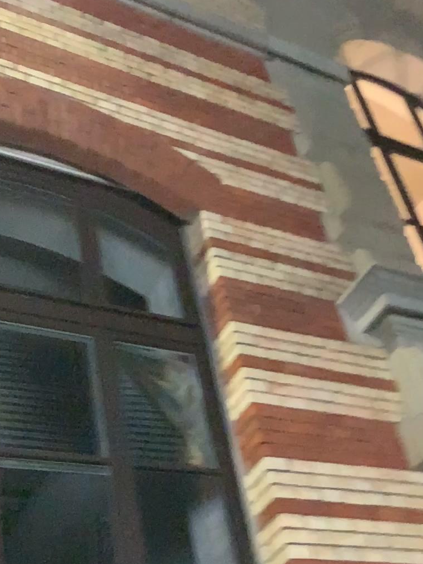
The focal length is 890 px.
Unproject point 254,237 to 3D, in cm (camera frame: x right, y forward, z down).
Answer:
(24, 490, -24)

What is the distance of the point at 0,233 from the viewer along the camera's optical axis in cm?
443

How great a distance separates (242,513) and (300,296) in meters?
1.44

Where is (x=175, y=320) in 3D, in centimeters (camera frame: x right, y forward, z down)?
(-19, 465, 20)

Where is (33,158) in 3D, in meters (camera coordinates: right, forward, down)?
(-0.91, 4.65, -0.63)

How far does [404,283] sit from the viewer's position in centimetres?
480

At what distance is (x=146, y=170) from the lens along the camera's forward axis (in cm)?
487

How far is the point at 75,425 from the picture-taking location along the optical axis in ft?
12.7

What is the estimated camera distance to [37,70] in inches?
197

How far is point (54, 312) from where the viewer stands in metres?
4.13

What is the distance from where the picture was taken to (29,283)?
13.9 ft

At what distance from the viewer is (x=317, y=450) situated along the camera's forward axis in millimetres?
4055

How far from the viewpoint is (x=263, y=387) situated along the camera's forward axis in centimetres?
421
